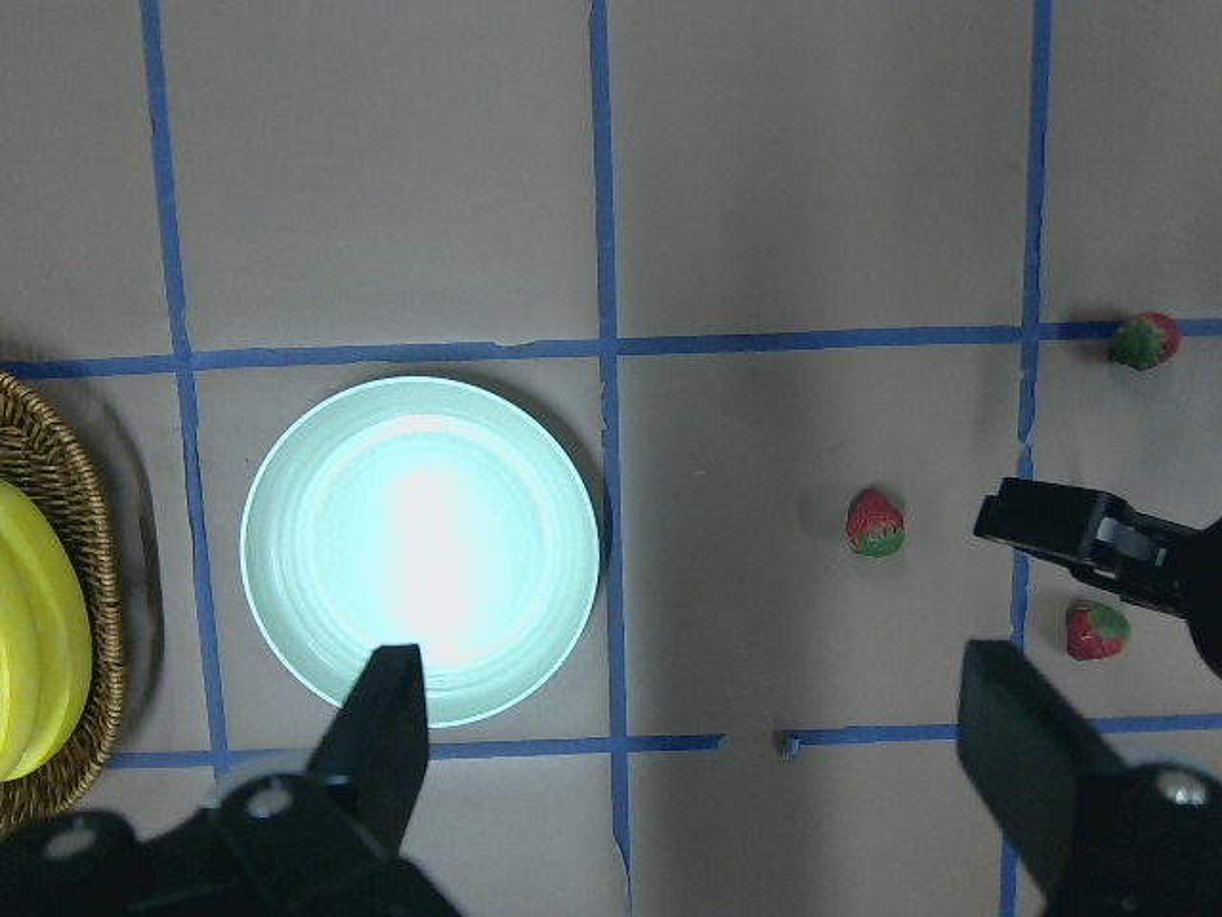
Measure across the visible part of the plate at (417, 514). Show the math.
Real size ≈ 19.8 cm
Opposite edges: (244, 510), (597, 586)
Size in pixels = √((597 − 244)² + (586 − 510)²) = 361 px
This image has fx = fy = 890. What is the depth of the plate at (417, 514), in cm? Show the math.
Distance = focal length × real size / size in pixels = 890 × 19.8 / 361 = 48.8 cm
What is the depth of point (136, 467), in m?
0.503
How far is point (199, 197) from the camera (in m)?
0.483
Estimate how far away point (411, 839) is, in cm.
53.8
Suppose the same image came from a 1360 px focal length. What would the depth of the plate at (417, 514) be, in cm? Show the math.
Distance = focal length × real size / size in pixels = 1360 × 19.8 / 361 = 74.6 cm
